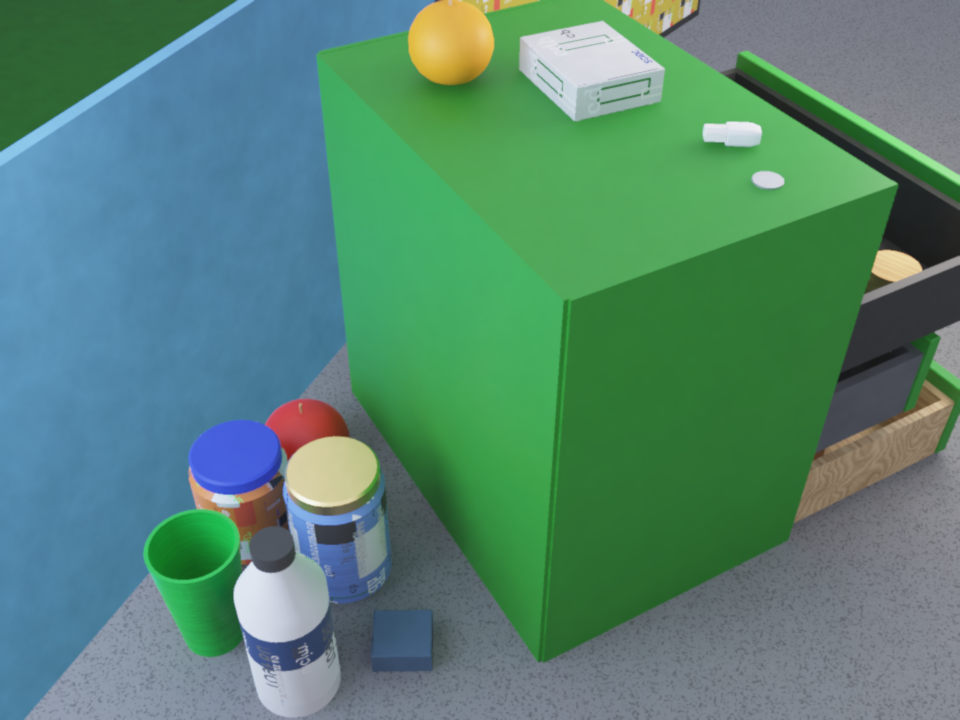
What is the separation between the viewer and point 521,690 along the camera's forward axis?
819 millimetres

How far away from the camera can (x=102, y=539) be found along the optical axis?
144.1 centimetres

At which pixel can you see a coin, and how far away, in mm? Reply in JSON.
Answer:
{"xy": [767, 180], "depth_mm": 690}

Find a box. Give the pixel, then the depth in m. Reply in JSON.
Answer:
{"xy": [590, 70], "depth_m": 0.753}

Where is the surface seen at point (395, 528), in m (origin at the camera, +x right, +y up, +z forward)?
(-0.075, -0.150, 0.940)

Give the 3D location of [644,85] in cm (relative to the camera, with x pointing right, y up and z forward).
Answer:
(11.8, 19.7, 75.8)

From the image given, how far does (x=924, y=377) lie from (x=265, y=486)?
1.837 ft

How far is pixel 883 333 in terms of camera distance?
818 millimetres

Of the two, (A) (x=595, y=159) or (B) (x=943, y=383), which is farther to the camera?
(B) (x=943, y=383)

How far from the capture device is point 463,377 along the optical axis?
778 millimetres

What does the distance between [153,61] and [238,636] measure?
755mm

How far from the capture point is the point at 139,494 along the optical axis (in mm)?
1492

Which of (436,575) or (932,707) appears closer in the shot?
(932,707)

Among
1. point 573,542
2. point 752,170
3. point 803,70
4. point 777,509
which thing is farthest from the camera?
point 803,70

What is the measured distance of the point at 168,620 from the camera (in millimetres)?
866

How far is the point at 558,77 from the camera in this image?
2.478 ft

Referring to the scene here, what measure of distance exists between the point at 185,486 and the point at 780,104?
103.5cm

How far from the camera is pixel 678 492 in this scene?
30.89 inches

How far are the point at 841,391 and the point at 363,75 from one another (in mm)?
449
